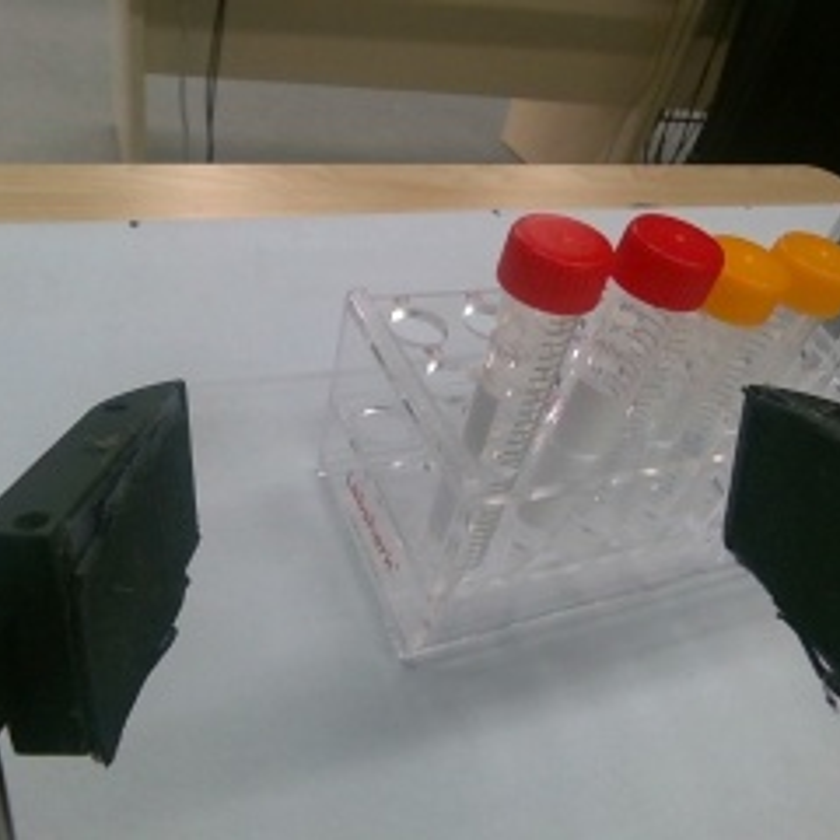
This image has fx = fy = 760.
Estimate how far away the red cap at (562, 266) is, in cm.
14.6
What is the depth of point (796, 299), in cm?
17.5
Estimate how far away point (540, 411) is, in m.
0.170
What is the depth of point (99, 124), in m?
2.012
